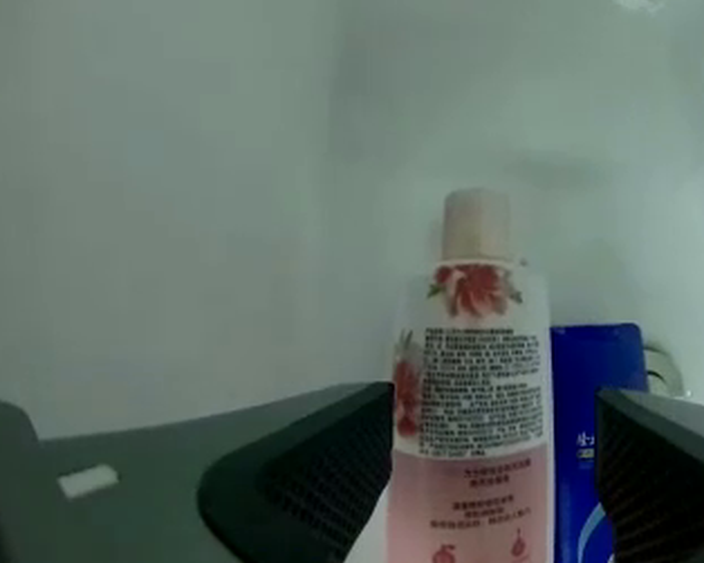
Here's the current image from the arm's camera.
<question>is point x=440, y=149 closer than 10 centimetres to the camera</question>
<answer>No.</answer>
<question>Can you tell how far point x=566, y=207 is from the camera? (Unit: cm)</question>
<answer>About 15.1 centimetres.</answer>
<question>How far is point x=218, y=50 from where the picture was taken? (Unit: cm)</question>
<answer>About 18.7 centimetres.</answer>
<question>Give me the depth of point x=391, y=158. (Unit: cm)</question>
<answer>About 17.3 centimetres.</answer>
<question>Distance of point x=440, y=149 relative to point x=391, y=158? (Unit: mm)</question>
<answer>About 27 millimetres.</answer>
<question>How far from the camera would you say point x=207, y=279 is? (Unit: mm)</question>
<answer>About 200 millimetres.</answer>
